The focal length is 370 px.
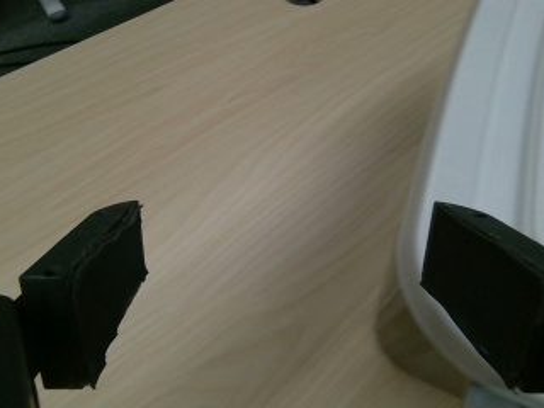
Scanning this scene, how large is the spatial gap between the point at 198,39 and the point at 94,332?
0.378 m

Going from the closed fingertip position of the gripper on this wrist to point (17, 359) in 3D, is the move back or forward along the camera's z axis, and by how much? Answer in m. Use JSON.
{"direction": "back", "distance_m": 0.064}

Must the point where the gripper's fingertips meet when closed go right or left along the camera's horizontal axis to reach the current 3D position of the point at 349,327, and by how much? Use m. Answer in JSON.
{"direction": "right", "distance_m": 0.047}

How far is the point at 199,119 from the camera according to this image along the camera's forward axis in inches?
13.02

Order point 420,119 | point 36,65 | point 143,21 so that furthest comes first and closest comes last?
point 143,21, point 36,65, point 420,119

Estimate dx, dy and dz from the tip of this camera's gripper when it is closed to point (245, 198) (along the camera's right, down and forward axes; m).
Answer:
(-0.024, -0.012, 0.176)

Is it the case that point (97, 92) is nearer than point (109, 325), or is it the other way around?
point (109, 325)

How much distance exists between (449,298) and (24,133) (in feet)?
1.182

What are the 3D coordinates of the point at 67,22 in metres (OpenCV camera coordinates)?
(-0.819, -0.724, 1.421)

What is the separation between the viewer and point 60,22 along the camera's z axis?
4.661 ft

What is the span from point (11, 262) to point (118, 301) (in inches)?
9.43

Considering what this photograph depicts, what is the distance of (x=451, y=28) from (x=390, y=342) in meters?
0.341

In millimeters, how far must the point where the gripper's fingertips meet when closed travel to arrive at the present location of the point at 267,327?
148

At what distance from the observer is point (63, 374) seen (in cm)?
6.6

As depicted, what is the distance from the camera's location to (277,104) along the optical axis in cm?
34.2

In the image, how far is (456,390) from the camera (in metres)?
0.229

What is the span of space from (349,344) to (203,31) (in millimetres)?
340

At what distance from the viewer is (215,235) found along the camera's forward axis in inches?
10.76

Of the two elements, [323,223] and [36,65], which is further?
[36,65]

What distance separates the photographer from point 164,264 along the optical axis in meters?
0.262

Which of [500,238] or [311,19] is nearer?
[500,238]

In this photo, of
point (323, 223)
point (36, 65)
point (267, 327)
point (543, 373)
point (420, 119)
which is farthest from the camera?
point (36, 65)

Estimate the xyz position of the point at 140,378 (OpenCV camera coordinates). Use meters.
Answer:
(-0.082, 0.108, 0.223)

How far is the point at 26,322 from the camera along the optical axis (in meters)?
0.062

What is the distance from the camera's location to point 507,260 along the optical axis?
0.074 metres

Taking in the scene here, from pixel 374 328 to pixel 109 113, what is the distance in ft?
0.941

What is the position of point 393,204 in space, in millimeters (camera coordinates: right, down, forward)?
(94, 1, 292)
